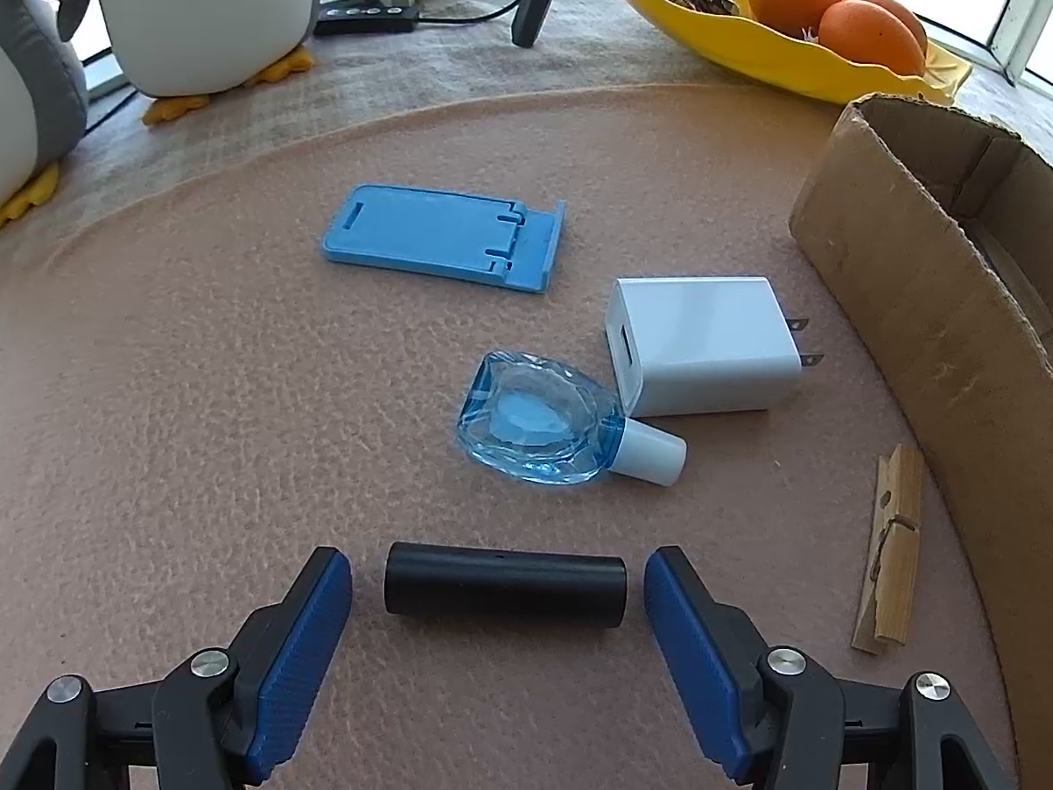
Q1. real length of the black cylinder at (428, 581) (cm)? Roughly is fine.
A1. 5cm

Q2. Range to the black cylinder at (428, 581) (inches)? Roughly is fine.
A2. 4in

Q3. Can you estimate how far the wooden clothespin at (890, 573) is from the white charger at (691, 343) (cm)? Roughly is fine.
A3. 8cm

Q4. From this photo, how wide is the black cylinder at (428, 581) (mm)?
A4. 14mm

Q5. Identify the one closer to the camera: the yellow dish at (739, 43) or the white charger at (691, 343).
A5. the white charger

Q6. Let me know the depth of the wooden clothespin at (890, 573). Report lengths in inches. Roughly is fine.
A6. 4in

